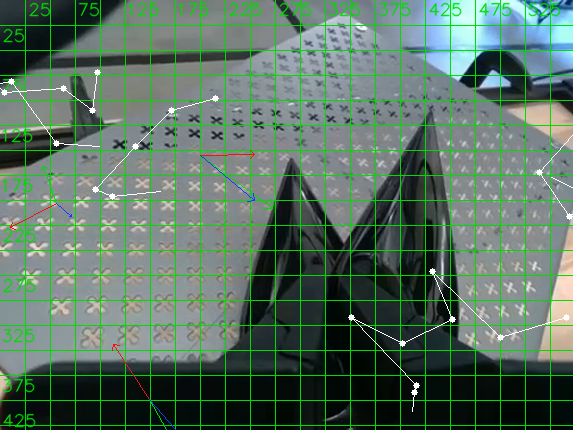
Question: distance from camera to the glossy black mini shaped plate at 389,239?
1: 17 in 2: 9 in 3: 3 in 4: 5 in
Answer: 4: 5 in

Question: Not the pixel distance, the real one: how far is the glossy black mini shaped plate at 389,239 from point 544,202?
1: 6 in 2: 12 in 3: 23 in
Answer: 1: 6 in

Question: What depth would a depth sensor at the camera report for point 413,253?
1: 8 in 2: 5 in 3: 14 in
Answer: 2: 5 in

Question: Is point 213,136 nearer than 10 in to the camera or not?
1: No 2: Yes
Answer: 2: Yes

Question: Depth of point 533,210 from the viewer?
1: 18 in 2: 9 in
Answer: 2: 9 in

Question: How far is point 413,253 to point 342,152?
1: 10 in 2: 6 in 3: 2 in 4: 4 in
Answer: 4: 4 in

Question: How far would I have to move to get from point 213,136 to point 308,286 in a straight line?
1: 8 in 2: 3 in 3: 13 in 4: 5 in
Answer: 4: 5 in

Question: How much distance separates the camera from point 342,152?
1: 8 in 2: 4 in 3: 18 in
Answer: 1: 8 in

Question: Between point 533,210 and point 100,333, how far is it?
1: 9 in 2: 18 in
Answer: 1: 9 in

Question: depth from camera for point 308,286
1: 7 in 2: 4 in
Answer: 2: 4 in

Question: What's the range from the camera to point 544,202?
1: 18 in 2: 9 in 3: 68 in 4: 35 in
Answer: 2: 9 in

